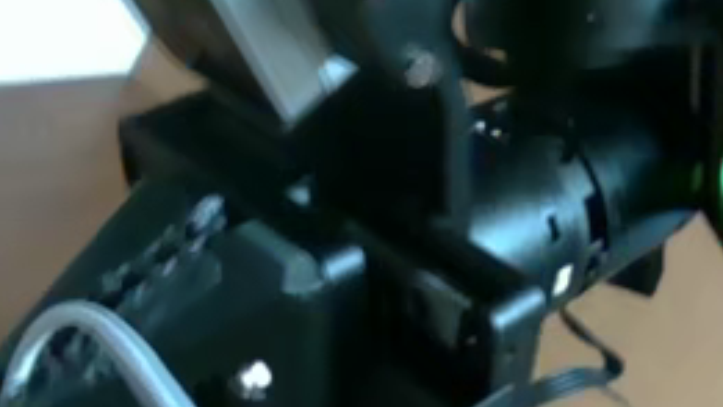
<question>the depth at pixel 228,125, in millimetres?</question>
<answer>Looks like 198 mm.</answer>
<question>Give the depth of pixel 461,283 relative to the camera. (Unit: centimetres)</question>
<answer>Roughly 15.7 cm from the viewpoint.</answer>
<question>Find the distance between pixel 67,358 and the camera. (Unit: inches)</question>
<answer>I'd say 6.1 in.</answer>
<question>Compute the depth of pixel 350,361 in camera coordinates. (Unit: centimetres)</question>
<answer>I'd say 16.8 cm.</answer>
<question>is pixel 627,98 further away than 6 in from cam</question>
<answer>Yes</answer>
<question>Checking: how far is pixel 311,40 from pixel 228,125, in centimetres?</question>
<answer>5.6 cm</answer>
